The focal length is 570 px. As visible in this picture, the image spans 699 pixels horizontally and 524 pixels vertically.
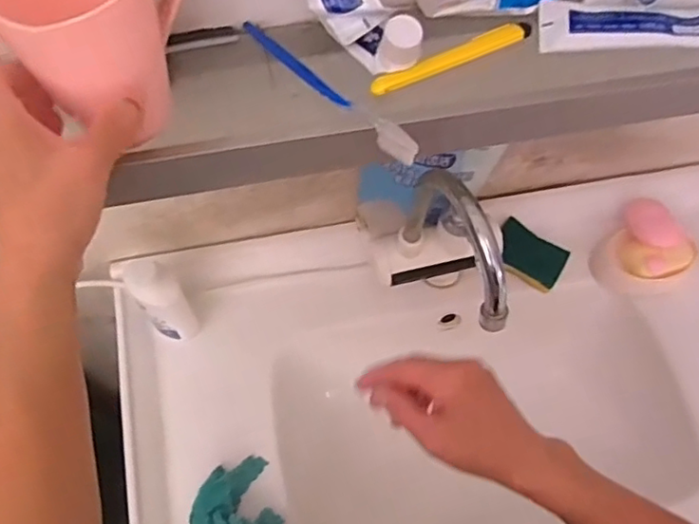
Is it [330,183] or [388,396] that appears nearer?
[388,396]

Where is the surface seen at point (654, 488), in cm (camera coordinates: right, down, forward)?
(36.0, 26.9, 64.3)

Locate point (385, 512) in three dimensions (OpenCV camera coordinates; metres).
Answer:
(0.046, 0.329, 0.708)

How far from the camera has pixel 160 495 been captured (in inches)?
23.22

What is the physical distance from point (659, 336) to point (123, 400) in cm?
64.4

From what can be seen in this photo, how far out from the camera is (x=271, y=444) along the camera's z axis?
0.64m

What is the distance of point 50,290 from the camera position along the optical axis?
0.30 m

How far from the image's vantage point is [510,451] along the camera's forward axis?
0.38m

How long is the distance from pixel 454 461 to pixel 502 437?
39 mm

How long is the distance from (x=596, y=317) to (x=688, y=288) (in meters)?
0.12

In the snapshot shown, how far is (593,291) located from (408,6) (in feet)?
1.43

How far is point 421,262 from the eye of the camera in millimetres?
648

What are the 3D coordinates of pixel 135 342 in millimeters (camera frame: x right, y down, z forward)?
(-252, 97, 663)

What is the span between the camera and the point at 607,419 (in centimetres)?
68.9

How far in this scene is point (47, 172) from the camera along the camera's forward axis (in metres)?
0.31

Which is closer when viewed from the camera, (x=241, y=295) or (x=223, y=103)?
(x=223, y=103)

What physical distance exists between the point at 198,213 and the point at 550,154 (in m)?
0.42

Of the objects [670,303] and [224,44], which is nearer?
[224,44]

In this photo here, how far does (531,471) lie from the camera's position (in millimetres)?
375

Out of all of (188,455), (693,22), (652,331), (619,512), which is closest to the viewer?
(619,512)

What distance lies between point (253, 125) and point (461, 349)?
0.40 meters

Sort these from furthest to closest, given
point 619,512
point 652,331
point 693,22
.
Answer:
point 652,331
point 693,22
point 619,512

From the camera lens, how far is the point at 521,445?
15.17 inches
